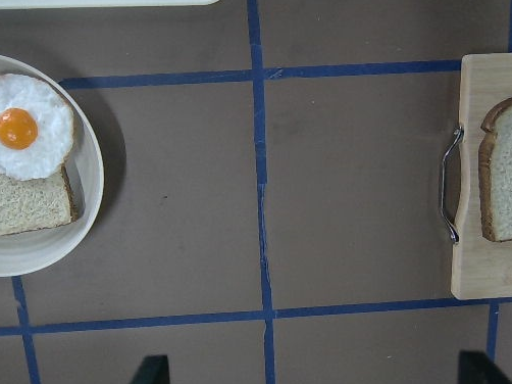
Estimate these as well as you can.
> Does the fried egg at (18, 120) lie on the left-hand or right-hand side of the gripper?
left
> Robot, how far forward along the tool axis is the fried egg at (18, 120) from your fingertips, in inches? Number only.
9.8
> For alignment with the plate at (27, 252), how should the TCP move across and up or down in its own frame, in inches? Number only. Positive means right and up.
(-9.6, -1.2)
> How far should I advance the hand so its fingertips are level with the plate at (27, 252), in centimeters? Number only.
28.0
